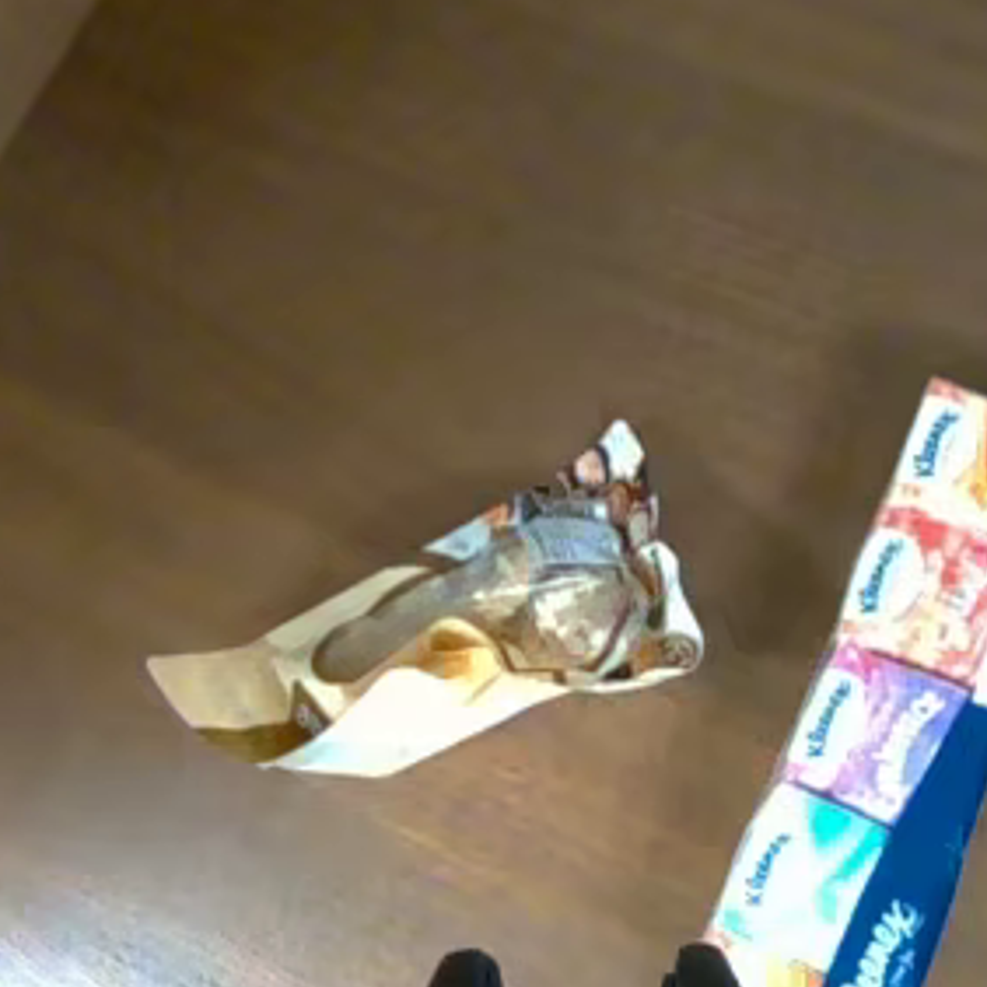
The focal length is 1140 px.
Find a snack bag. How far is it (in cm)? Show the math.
Position in the image: (537, 610)
Endpoints: (240, 755), (659, 543)
Size in pixels = √((659 - 240)² + (755 - 543)²) = 470 px
Physical size ≈ 17.9 cm
Depth = focal length · physical size / size in pixels = 1140 · 17.9 / 470 = 43.4 cm
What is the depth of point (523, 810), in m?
0.461
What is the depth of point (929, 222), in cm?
50.0
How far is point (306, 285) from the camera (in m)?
0.533
